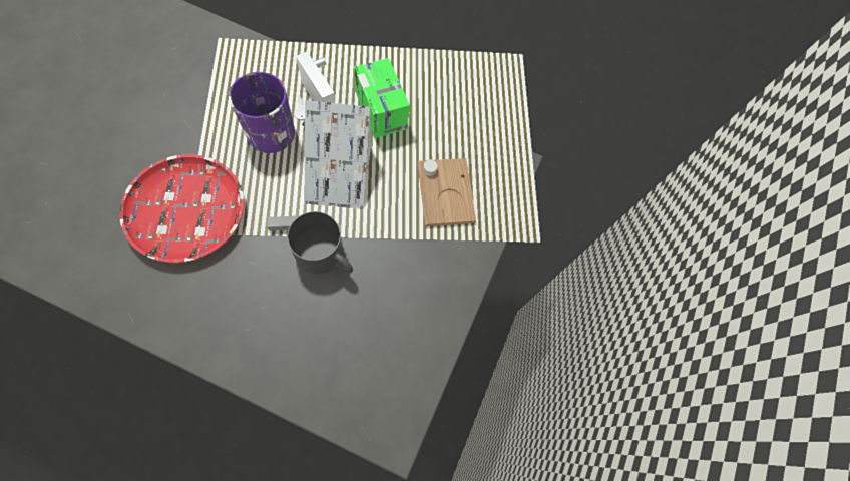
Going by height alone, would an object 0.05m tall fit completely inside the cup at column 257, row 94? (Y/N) Y
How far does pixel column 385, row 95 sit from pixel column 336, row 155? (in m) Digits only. 0.14
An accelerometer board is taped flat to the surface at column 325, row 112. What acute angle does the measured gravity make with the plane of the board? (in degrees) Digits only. 45
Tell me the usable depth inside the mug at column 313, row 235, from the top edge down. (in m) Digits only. 0.06
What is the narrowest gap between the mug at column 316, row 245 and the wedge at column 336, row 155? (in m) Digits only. 0.04
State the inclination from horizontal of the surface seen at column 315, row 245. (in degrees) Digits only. 0
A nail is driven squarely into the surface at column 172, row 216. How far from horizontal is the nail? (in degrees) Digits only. 90
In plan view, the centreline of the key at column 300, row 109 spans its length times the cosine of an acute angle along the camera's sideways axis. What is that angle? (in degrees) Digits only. 60
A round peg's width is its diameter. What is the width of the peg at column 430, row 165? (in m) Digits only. 0.02
